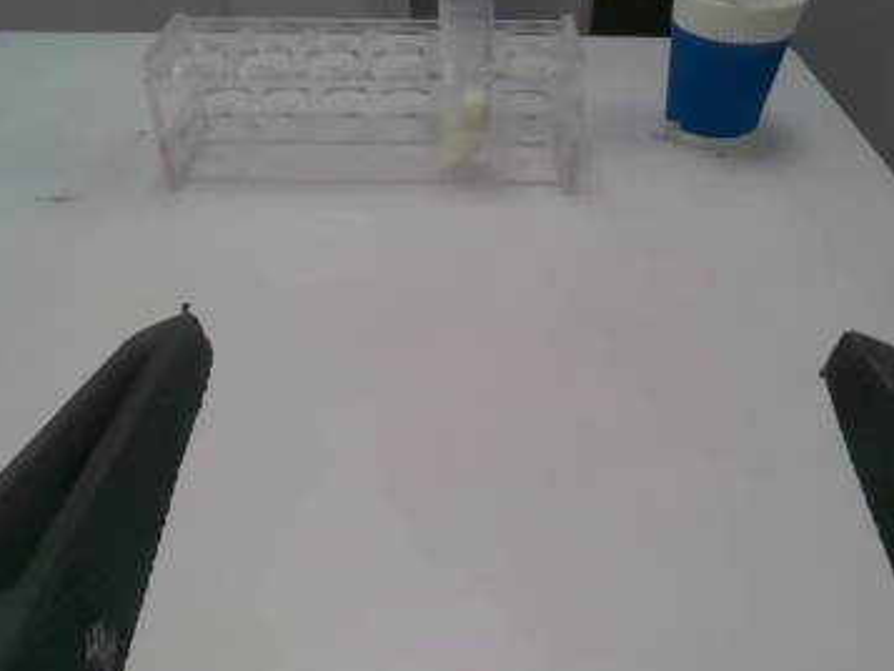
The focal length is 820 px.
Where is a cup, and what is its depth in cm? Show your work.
Pixel: (732, 36)
Endpoints: (672, 52), (779, 59)
Apparent span = √((779 - 672)² + (59 - 52)²) = 107 px
Physical span ≈ 6.2 cm
Distance from the camera = focal length · physical span / apparent span = 820 · 6.2 / 107 = 47.5 cm
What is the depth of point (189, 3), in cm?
131.4
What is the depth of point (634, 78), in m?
0.590
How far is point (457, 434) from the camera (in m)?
0.333
